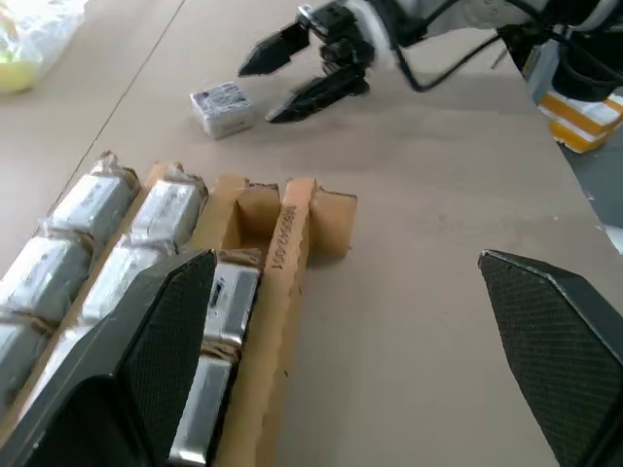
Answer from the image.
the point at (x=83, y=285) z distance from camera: 19 centimetres
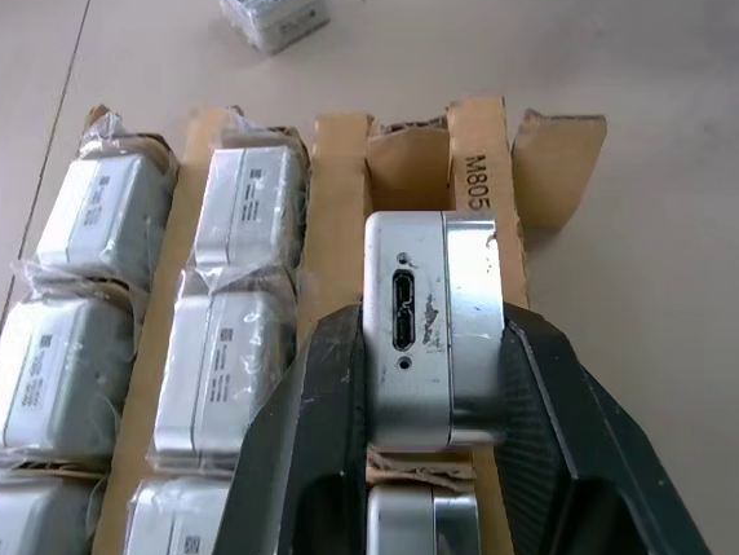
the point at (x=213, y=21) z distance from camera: 25 centimetres
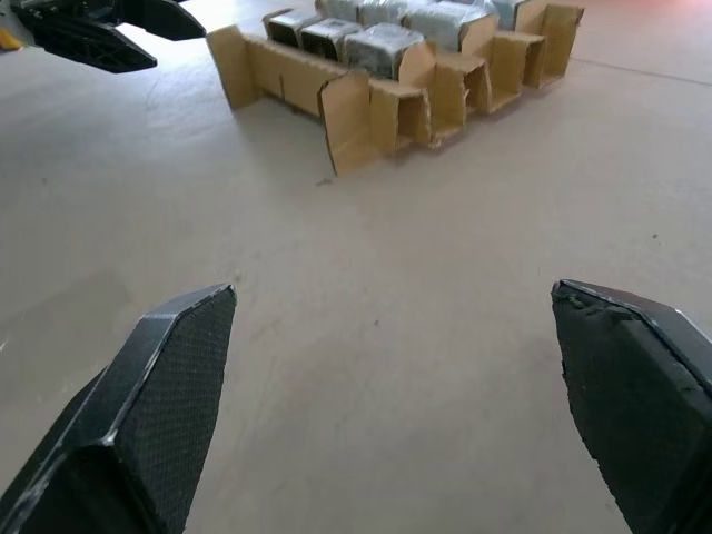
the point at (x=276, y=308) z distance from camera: 16 centimetres
